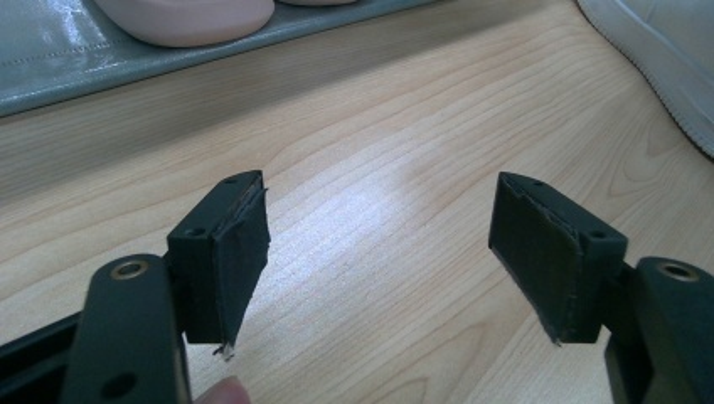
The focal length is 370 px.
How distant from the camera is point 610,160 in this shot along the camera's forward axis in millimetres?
257

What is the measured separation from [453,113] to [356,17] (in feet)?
0.325

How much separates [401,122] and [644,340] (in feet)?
0.579

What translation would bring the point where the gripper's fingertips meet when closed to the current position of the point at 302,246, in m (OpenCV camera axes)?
(-0.035, 0.018, 0.055)

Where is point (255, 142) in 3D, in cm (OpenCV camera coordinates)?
(-5.3, -3.1, 18.8)

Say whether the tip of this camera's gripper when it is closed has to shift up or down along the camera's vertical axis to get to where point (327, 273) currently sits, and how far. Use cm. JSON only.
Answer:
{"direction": "down", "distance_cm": 3.0}

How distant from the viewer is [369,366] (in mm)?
148

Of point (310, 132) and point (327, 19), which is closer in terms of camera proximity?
point (310, 132)

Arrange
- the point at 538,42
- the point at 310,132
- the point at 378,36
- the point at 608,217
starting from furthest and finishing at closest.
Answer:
the point at 538,42, the point at 378,36, the point at 608,217, the point at 310,132

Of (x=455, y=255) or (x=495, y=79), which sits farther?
(x=495, y=79)

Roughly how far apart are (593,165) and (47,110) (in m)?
0.317

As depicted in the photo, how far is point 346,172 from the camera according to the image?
194 mm

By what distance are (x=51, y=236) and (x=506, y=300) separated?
7.85 inches

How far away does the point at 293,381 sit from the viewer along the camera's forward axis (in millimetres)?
138

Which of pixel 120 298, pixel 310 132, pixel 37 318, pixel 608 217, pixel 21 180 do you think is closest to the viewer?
pixel 120 298

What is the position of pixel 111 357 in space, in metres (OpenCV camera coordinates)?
(-0.035, 0.022, 0.051)

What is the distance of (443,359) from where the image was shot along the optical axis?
15.6 cm

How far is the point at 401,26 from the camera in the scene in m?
0.275

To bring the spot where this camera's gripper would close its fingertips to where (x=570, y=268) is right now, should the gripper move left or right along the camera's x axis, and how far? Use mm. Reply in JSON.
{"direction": "right", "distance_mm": 35}

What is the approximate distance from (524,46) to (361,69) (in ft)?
0.529

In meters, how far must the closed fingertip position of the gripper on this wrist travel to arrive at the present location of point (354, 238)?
0.067

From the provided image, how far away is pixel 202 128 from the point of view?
0.185 meters

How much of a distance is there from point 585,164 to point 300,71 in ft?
0.655

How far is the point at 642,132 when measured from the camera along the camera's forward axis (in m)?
0.287

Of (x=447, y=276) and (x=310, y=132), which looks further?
(x=310, y=132)

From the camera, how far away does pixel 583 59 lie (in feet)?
1.056

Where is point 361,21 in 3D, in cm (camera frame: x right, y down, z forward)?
(0.3, -13.2, 26.4)
